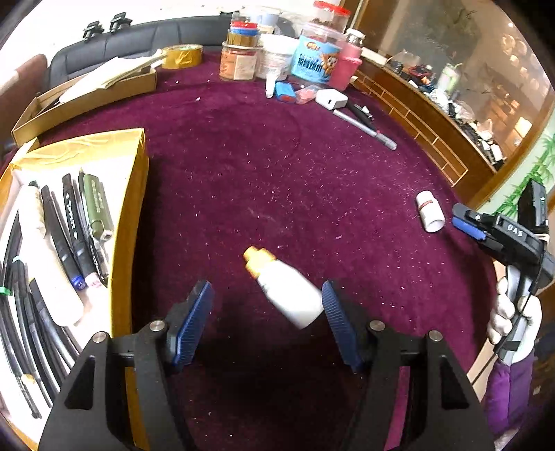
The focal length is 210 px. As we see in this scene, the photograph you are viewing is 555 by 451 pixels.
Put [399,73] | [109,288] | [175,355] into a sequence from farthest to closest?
[399,73] → [109,288] → [175,355]

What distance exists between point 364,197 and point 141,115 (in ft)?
1.098

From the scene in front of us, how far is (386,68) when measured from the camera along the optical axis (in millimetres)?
799

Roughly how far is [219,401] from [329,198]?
0.716 ft

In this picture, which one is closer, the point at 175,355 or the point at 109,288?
the point at 175,355

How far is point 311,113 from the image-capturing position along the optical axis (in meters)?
0.338

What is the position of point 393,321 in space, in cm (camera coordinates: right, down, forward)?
(12.1, 8.9, 16.5)

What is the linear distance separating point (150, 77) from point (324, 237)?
14.91 inches

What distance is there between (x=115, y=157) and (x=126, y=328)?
0.180 metres

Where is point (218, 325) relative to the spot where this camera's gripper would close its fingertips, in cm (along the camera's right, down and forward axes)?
(-3.4, 3.4, 0.7)

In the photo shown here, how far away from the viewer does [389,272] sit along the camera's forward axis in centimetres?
19.4

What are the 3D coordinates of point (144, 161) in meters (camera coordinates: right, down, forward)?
(-0.118, -0.064, 0.174)

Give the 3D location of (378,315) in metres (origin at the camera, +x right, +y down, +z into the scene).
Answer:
(0.102, 0.080, 0.166)

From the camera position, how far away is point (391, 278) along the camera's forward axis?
0.191m

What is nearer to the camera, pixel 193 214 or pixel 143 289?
pixel 143 289

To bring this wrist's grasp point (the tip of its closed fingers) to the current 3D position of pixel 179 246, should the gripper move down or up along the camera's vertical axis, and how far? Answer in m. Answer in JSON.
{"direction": "up", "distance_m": 0.020}

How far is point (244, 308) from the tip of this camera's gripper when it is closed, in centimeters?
3.4

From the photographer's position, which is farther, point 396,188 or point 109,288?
point 396,188

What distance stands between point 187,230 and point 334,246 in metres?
0.134

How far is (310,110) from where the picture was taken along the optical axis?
34.8 cm

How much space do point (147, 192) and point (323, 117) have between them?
317 millimetres

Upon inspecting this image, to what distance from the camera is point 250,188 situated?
0.695 ft

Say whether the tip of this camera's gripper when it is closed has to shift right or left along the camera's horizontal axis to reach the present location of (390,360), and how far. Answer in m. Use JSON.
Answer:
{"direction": "right", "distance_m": 0.041}

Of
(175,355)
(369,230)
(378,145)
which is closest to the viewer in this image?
(175,355)

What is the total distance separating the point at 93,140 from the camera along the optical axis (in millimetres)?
157

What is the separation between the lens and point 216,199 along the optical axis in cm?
19.5

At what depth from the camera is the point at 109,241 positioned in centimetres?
14.4
